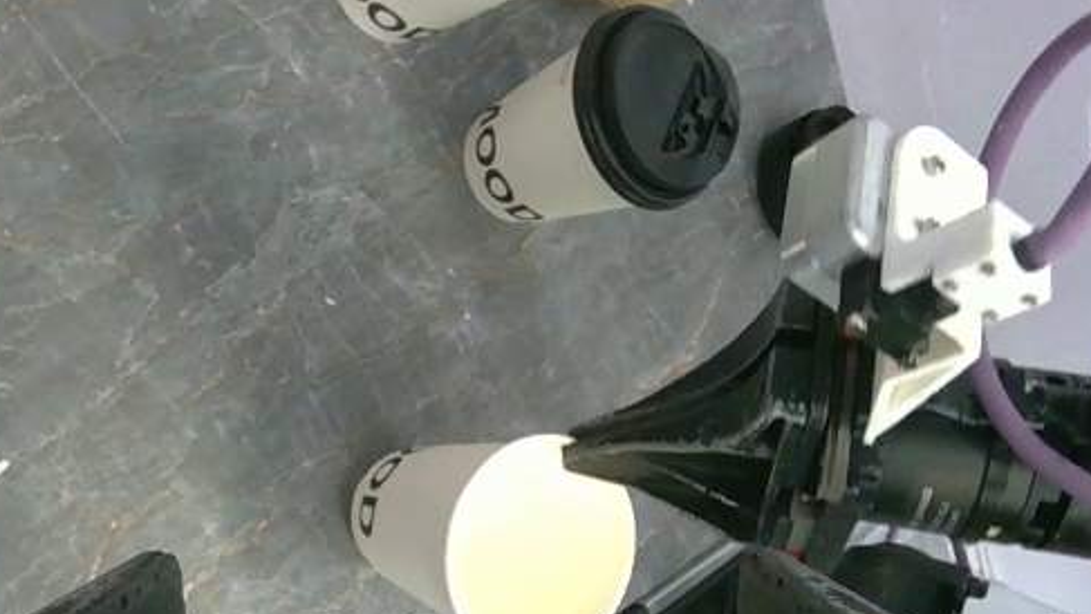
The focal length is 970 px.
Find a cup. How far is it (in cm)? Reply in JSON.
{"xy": [496, 532], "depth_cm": 38.9}
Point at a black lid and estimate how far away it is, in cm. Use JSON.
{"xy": [653, 84], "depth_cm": 41.7}
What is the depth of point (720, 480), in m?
0.343
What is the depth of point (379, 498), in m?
0.415
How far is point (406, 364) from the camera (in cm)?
48.3
